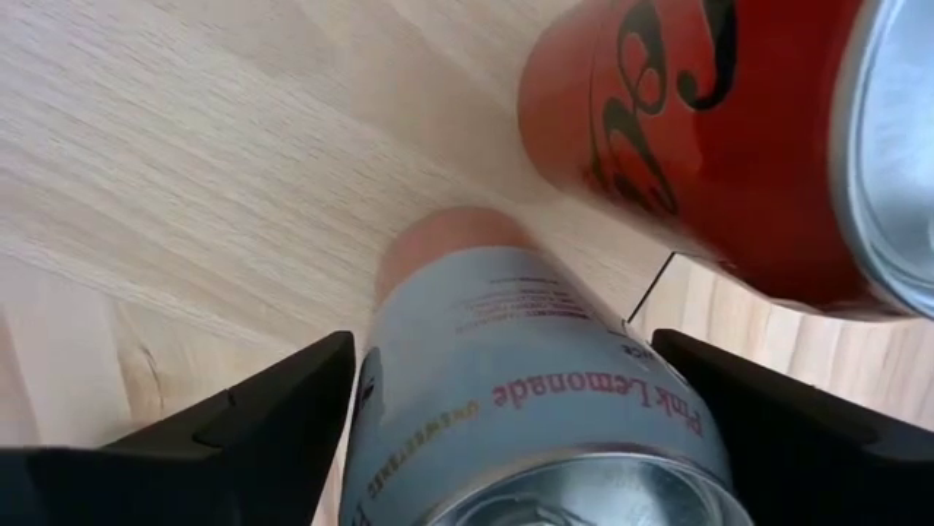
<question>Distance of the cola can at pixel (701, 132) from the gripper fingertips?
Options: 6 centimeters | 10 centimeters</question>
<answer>6 centimeters</answer>
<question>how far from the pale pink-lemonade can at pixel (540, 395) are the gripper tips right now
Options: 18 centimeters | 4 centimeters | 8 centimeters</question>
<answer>4 centimeters</answer>
